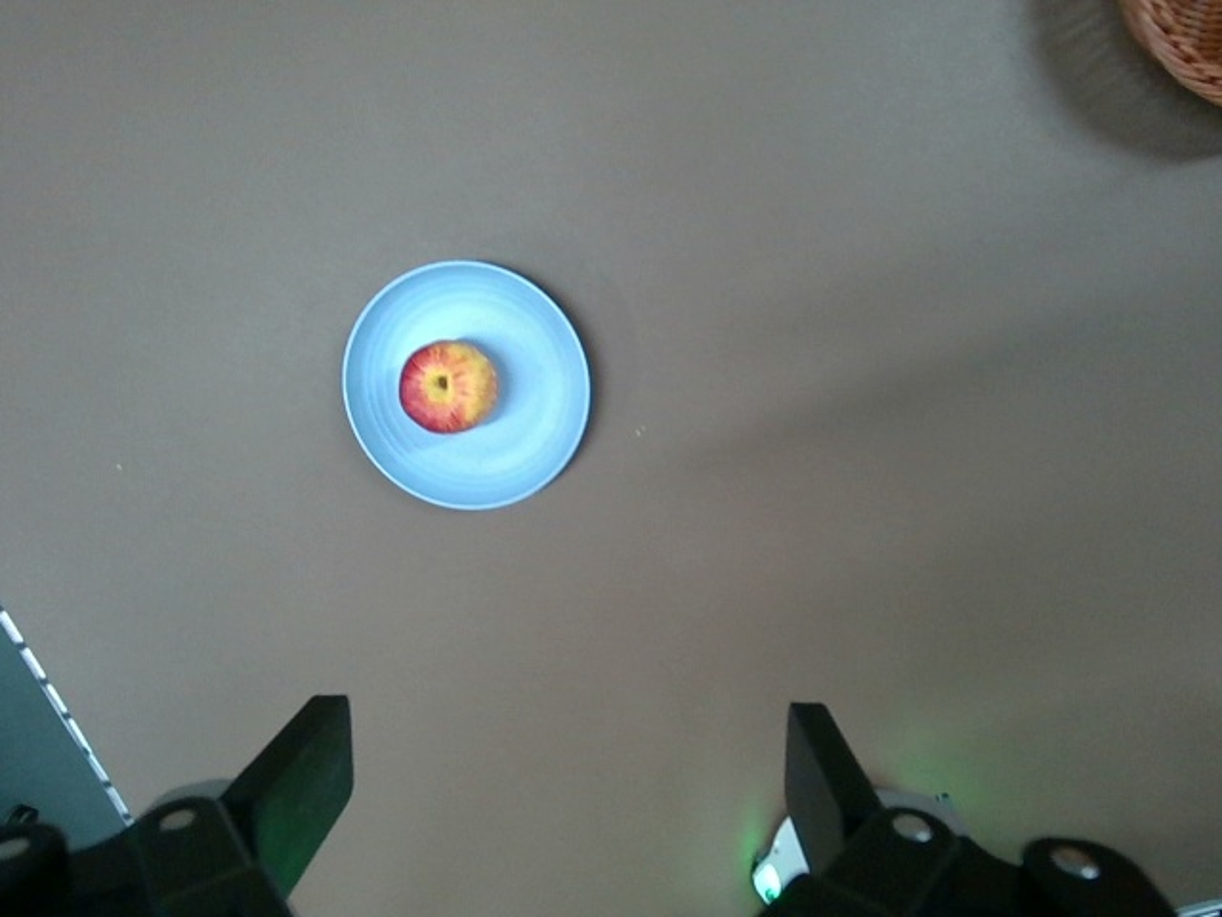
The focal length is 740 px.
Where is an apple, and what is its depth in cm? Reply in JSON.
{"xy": [447, 383], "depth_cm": 55.7}
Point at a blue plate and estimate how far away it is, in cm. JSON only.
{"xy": [489, 467], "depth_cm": 62.1}
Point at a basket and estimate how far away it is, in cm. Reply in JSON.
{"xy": [1190, 46], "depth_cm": 48.5}
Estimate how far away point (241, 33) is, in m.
0.555
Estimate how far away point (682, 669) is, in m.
0.672
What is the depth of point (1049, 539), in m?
0.632
